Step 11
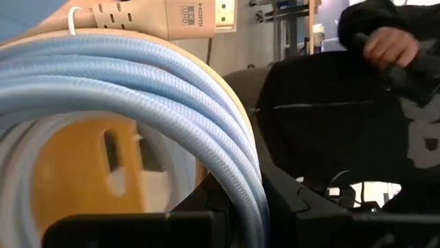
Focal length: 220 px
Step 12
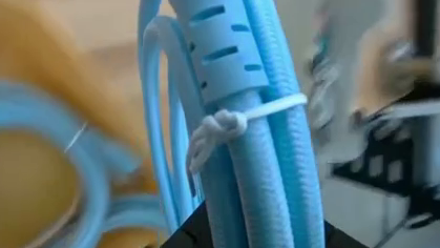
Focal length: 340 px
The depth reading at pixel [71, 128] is 252 millimeters.
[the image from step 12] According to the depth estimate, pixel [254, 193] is 60 millimeters from the camera.
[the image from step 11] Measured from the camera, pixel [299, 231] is 57 millimeters away.
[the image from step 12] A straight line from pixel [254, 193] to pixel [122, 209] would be 223 millimeters long.
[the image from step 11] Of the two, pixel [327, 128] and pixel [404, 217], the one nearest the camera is pixel [404, 217].
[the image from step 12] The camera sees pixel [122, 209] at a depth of 260 millimeters.
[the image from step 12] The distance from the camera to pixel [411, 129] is 696 millimeters.
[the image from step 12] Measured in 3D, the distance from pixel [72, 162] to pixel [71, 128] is 25 millimeters.
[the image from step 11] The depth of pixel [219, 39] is 2693 millimeters.
